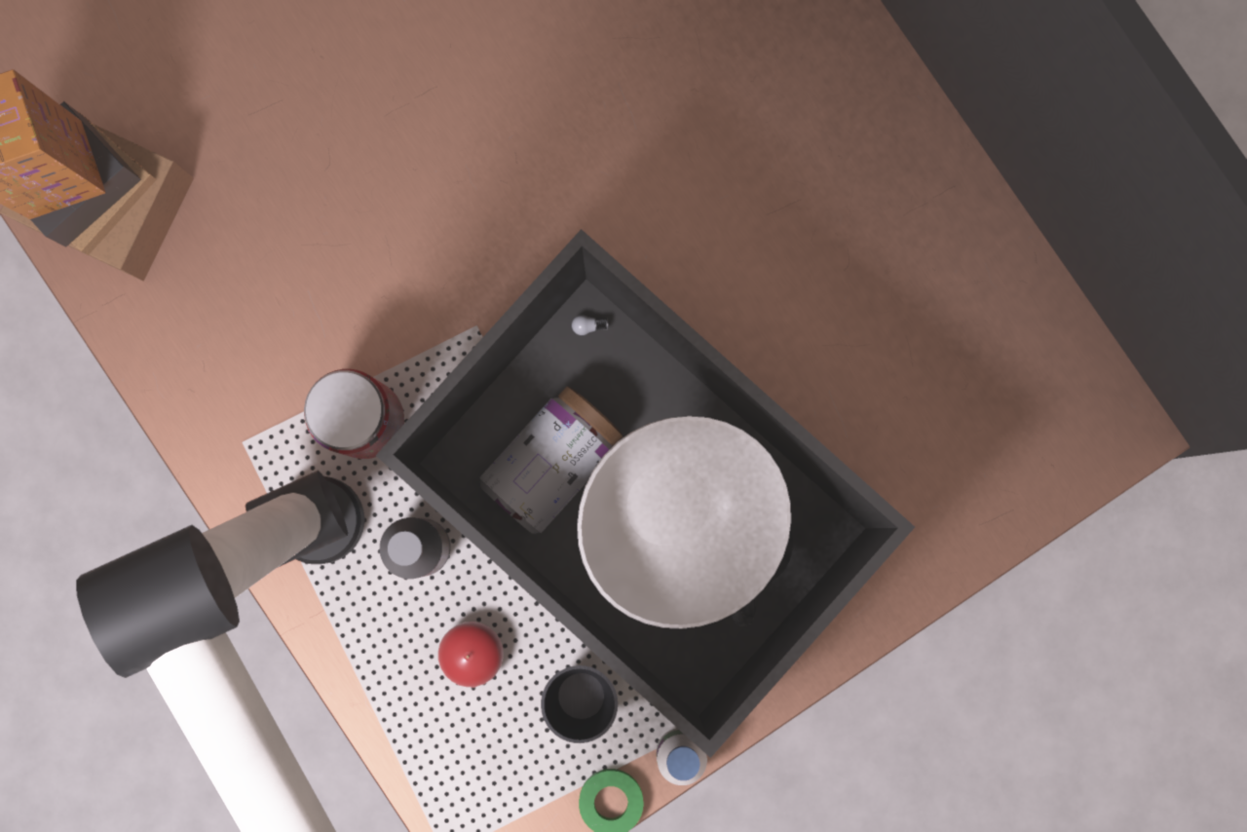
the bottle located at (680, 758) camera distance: 1.7 meters
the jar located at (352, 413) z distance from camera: 1.7 meters
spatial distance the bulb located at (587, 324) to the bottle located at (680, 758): 0.4 meters
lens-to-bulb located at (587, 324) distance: 1.8 meters
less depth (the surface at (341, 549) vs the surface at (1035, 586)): the surface at (341, 549)
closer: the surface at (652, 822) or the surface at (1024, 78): the surface at (1024, 78)
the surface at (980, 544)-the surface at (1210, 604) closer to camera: the surface at (980, 544)
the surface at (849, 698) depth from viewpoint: 2.6 meters
